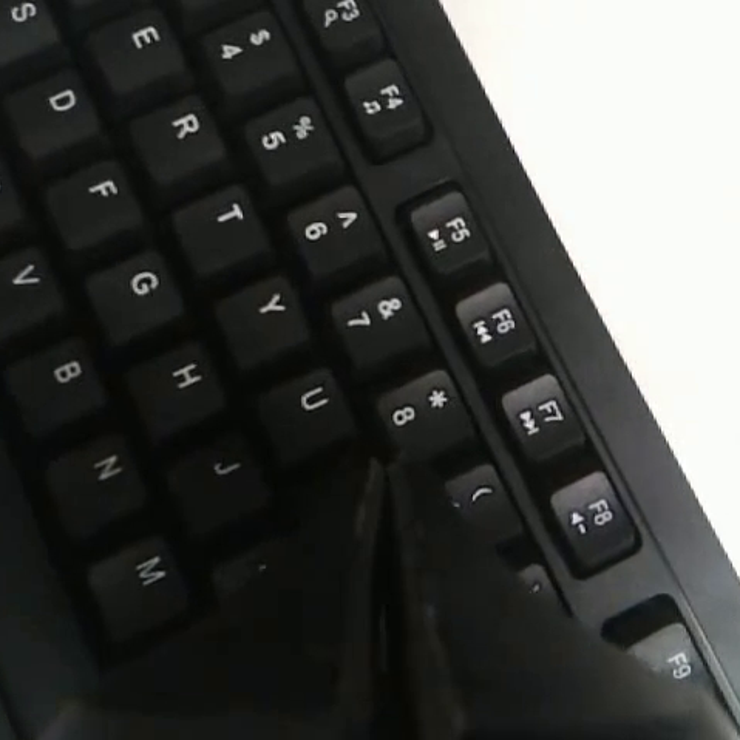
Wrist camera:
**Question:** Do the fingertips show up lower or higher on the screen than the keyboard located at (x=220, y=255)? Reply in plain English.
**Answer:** The fingertips are lower in the picture.

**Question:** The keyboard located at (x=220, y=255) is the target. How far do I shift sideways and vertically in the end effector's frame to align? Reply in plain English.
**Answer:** Shift 3 cm left and 4 cm up.

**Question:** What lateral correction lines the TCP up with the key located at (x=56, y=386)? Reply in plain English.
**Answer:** 6 cm left, roughly.

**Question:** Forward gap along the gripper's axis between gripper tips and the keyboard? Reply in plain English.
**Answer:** 4 cm from the fingertips.

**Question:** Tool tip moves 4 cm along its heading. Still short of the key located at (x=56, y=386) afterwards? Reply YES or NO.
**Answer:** NO

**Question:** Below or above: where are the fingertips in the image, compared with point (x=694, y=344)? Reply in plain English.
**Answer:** The fingertips appear below point (x=694, y=344) in the image.

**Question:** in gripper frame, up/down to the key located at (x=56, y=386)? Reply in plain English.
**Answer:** Estimate: 2 cm up.

